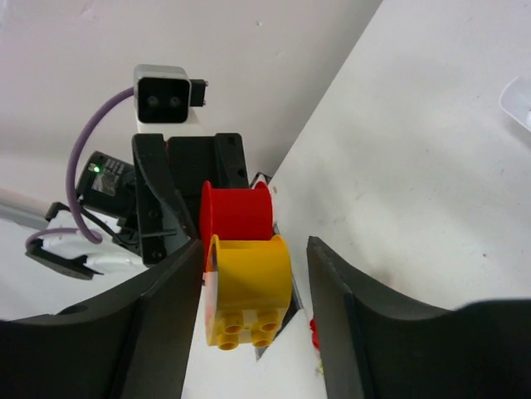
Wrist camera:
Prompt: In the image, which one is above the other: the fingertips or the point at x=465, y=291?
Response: The fingertips.

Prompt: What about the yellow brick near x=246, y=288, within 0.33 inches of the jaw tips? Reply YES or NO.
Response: NO.

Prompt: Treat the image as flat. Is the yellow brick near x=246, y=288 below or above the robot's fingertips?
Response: Below.

